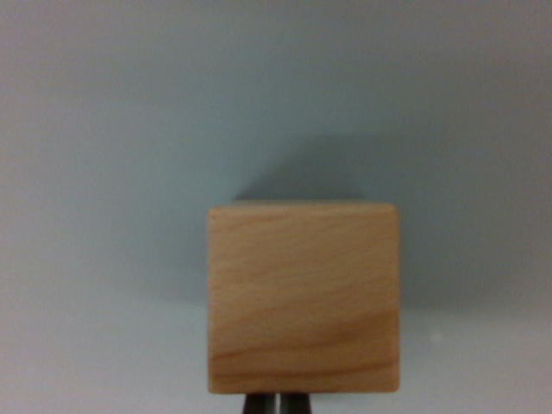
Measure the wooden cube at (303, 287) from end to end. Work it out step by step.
True size ≈ 4.1 cm
Edges: (303, 203), (303, 392)
Apparent size = 392 - 203 = 189 px
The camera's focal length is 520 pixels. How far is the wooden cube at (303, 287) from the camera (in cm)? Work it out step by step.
Depth = focal length · true size / apparent size = 520 · 4.1 / 189 = 11.3 cm
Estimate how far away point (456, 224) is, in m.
0.162
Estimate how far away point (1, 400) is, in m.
0.166
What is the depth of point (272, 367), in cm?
11.5
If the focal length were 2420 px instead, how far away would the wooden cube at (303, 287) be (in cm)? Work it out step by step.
Depth = focal length · true size / apparent size = 2420 · 4.1 / 189 = 52.5 cm
